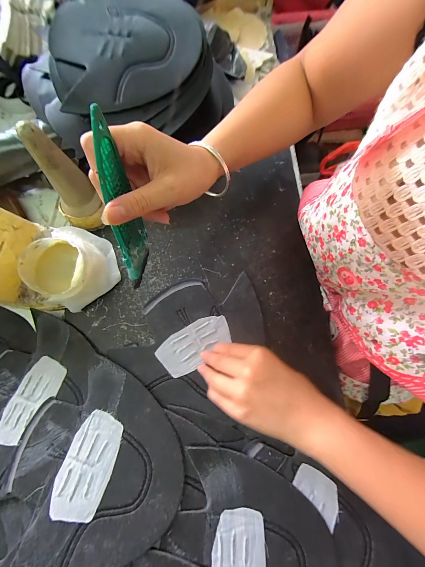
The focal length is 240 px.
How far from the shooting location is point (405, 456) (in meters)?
0.197

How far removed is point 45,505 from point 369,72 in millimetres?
519

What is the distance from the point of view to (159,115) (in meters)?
0.298

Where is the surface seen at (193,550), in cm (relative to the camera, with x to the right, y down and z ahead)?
(-1.8, 25.4, 22.8)

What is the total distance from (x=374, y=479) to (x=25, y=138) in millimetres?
428

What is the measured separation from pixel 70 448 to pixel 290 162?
1.570 ft

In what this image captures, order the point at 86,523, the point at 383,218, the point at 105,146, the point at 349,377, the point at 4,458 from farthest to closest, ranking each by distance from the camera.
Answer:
the point at 349,377 > the point at 4,458 > the point at 86,523 > the point at 383,218 > the point at 105,146

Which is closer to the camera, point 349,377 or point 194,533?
point 194,533

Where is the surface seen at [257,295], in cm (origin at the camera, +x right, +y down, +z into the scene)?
(6.0, 1.6, 32.3)

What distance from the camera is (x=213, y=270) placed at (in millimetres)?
334

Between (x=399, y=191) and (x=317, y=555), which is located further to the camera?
(x=317, y=555)

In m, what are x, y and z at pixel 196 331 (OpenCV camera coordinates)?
(-0.020, 0.061, 0.305)

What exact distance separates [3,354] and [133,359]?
17.0 cm

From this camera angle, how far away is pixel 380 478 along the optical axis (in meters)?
0.185

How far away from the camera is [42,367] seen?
29.5 centimetres

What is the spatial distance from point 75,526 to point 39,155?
36.7 cm

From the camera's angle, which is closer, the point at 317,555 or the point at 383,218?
the point at 383,218

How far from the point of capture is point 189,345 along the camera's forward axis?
0.983 ft

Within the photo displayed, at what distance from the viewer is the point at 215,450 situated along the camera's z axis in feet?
0.835

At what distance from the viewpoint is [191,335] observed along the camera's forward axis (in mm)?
303

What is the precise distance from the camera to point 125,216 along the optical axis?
182 millimetres

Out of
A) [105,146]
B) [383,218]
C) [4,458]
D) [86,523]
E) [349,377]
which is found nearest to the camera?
[105,146]

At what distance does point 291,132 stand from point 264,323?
24.1 cm
